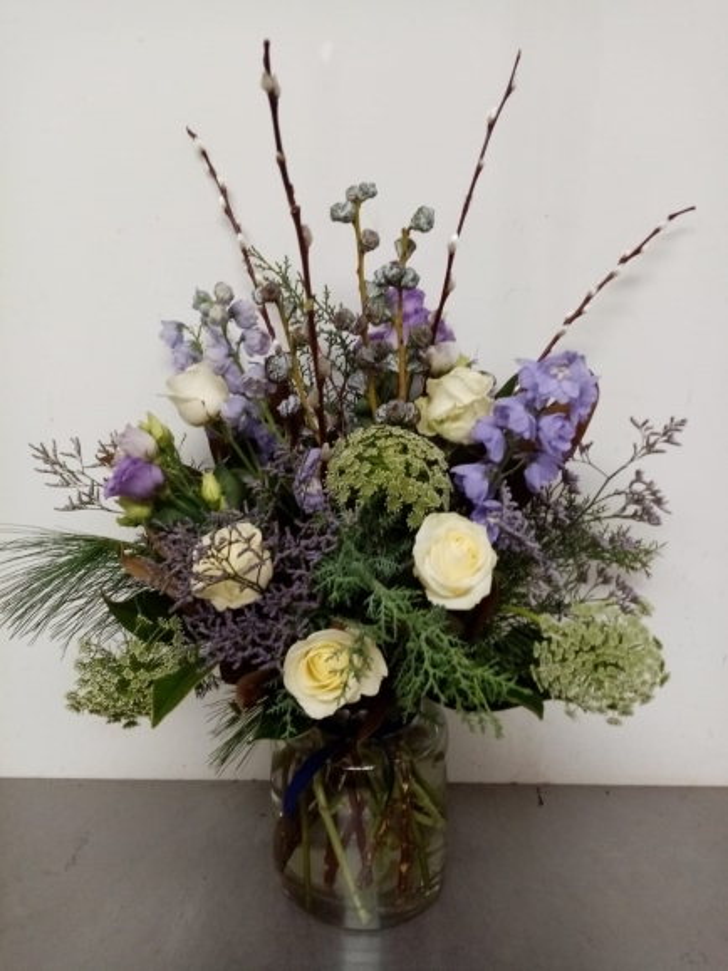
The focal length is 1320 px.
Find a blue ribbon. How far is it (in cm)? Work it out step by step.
Position in the image: (327, 755)
Edge pixels: (286, 790), (396, 730)
Size in the image = √((396 - 286)² + (790 - 730)²) = 125 px
Physical size ≈ 11.0 cm
Distance from the camera = focal length × physical size / size in the image = 1320 × 11.0 / 125 = 116.2 cm
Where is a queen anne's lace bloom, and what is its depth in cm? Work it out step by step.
Position in the image: (599, 661)
Edge pixels: (535, 644), (666, 678)
Size in the image = √((666 - 535)² + (678 - 644)²) = 135 px
Physical size ≈ 10.4 cm
Distance from the camera = focal length × physical size / size in the image = 1320 × 10.4 / 135 = 101.7 cm
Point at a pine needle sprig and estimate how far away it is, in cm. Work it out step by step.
Position in the image: (234, 733)
Edge pixels: (223, 770), (234, 701)
Size in the image = √((234 - 223)² + (770 - 701)²) = 70 px
Physical size ≈ 6.1 cm
Distance from the camera = focal length × physical size / size in the image = 1320 × 6.1 / 70 = 115.0 cm
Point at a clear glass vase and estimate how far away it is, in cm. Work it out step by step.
Position in the image: (363, 822)
Edge pixels: (338, 924), (425, 703)
Size in the image = √((425 - 338)² + (924 - 703)²) = 238 px
Physical size ≈ 21.5 cm
Distance from the camera = focal length × physical size / size in the image = 1320 × 21.5 / 238 = 119.2 cm
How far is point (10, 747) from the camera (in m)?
1.422
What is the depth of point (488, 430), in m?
1.065
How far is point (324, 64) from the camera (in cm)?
125.9
